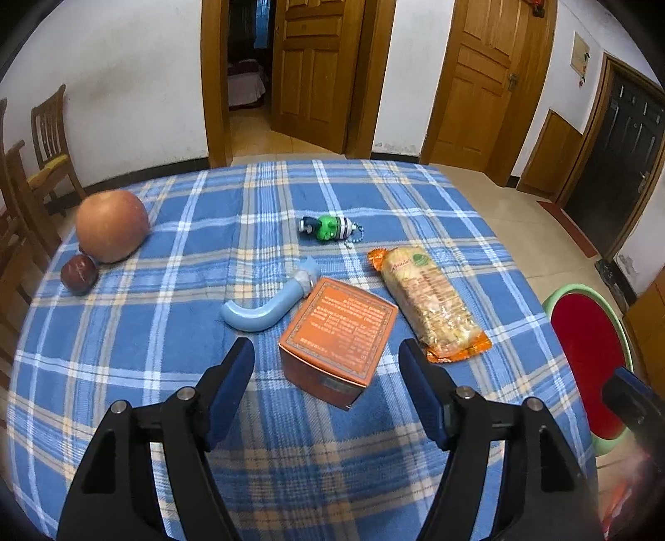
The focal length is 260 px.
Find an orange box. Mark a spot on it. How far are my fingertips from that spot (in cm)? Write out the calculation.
Where the fingertips would meet: at (329, 342), depth ≈ 13.1 cm
Orange box: at (331, 346), depth ≈ 11.1 cm
Forward = object depth − fingertip depth = 11.1 − 13.1 = -2.0 cm
Right of the fingertips ≈ 0.1 cm
Down from the fingertips ≈ -0.3 cm
Total distance = √(forward² + right² + down²) = √((-2.0)² + 0.1² + (-0.3)²) = 2.0 cm
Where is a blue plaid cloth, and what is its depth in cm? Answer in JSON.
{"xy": [301, 468], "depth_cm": 10.7}
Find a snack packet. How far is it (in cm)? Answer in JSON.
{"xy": [439, 318], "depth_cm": 15.5}
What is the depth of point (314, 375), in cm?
11.1
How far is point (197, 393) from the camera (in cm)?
7.1
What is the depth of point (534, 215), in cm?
156.3
